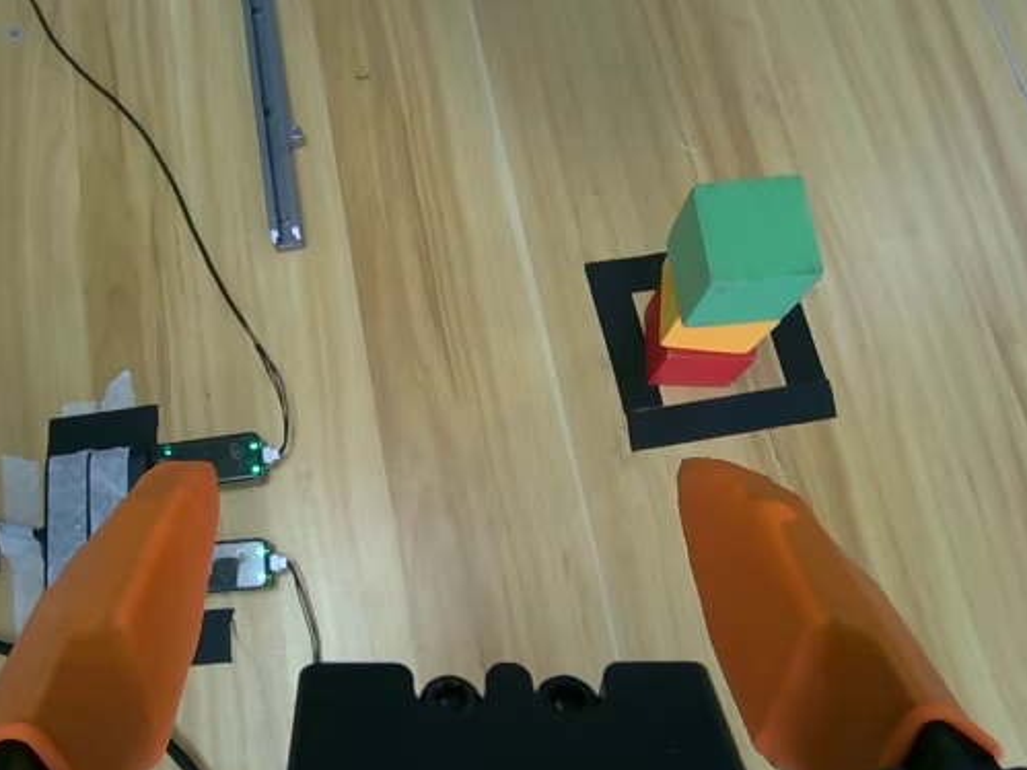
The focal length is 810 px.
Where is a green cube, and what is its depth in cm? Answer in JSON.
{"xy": [744, 250], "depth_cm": 28.8}
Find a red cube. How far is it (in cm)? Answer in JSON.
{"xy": [686, 369], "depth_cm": 37.8}
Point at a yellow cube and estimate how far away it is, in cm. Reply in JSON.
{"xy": [735, 338], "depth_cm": 34.2}
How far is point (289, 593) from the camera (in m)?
0.381
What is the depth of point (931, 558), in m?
0.371
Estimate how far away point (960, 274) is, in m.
0.407
